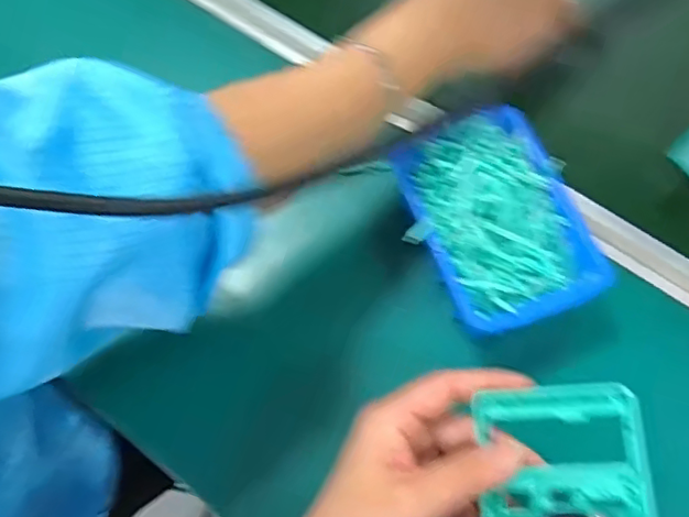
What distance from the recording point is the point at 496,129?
43.7 centimetres

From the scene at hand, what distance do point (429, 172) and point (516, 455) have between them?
0.621ft

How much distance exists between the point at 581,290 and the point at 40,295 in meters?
0.31

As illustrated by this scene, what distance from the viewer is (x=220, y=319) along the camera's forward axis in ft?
1.53

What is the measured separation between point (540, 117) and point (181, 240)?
0.38 m

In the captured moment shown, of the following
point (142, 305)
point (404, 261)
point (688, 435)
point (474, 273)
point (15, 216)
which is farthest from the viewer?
point (688, 435)

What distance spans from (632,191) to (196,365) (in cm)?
37.5

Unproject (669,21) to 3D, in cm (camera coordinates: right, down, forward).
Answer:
(27.9, -20.4, 55.1)

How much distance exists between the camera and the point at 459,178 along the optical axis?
41.5cm

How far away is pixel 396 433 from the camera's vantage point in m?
0.33

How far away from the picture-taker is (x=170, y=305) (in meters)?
0.31

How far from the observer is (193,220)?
0.29 metres

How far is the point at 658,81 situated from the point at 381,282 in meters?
0.31

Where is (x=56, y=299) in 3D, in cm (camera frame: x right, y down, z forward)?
(-12.4, 1.8, 27.5)

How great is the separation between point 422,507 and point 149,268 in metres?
0.17

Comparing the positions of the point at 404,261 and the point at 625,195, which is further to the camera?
the point at 625,195

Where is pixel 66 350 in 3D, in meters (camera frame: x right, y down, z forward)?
(-0.127, 0.042, 0.293)

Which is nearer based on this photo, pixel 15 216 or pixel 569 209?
pixel 15 216

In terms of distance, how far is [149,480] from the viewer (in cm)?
59.7

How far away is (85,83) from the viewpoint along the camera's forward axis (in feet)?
0.91

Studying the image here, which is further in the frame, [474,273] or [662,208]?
[662,208]

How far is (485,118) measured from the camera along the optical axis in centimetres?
44.2

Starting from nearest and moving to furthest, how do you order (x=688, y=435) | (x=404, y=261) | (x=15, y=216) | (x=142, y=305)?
(x=15, y=216) < (x=142, y=305) < (x=404, y=261) < (x=688, y=435)
